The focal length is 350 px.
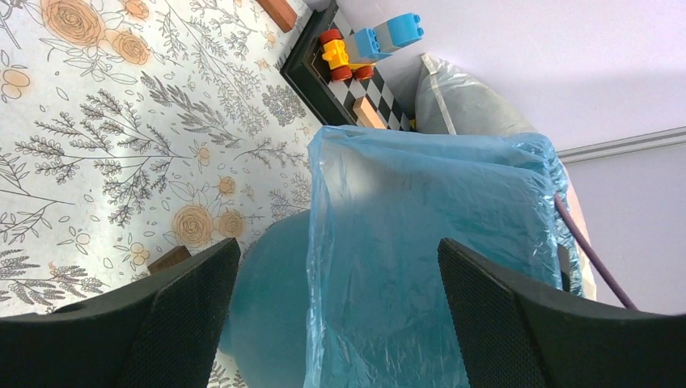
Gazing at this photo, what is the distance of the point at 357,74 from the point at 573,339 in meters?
0.49

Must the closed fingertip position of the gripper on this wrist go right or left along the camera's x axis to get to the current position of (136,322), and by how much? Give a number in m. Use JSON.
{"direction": "left", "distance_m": 0.043}

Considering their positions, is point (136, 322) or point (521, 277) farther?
point (521, 277)

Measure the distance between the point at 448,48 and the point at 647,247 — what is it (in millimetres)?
617

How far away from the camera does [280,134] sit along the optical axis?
0.42 metres

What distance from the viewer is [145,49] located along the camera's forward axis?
0.30m

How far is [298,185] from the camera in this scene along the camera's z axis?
43.7 cm

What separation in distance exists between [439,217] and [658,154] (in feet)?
2.94

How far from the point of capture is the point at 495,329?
0.10m

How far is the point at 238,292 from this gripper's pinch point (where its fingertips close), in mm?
182

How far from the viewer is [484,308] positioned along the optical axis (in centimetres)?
10.2

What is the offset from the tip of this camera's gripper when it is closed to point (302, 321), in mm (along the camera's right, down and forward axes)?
(-27, 67, 90)

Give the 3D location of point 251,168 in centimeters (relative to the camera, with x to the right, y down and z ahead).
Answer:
(-10.2, -3.2, 37.8)

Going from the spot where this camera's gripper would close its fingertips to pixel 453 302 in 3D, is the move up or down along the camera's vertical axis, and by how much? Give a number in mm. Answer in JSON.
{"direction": "down", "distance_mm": 21}

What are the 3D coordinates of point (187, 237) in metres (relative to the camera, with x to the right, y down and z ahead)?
(-0.139, 0.035, 0.306)

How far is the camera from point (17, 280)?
0.699 ft

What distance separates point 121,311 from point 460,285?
3.98 inches

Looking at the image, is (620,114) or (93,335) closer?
(93,335)

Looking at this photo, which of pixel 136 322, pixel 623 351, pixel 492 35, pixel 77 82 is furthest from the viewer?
pixel 492 35

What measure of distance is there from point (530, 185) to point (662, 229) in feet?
2.72

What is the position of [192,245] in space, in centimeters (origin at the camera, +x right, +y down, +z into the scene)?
(-13.6, 4.3, 31.0)

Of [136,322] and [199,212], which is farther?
[199,212]

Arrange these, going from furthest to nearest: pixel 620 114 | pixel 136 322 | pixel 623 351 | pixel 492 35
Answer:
1. pixel 620 114
2. pixel 492 35
3. pixel 136 322
4. pixel 623 351

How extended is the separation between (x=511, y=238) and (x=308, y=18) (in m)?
0.47

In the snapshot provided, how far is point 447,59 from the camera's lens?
60.4 centimetres

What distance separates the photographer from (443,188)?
0.566 feet

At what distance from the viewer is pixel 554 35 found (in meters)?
0.54
